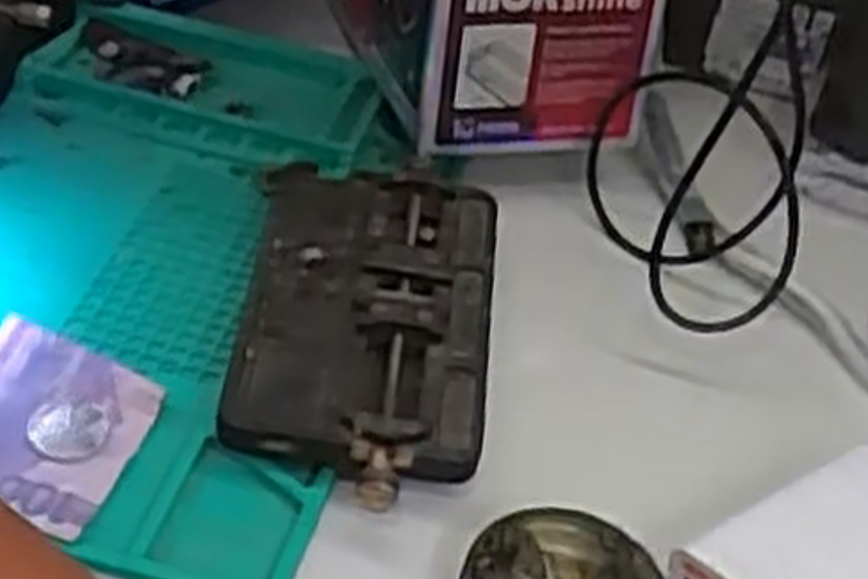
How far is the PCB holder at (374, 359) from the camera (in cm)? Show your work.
Edge pixels: (372, 173), (372, 510)
True size ≈ 12.0 cm
Apparent size = 510 − 173 = 337 px
Focal length ≈ 1430 px
Distance = focal length × true size ÷ apparent size = 1430 × 12.0 ÷ 337 = 50.9 cm
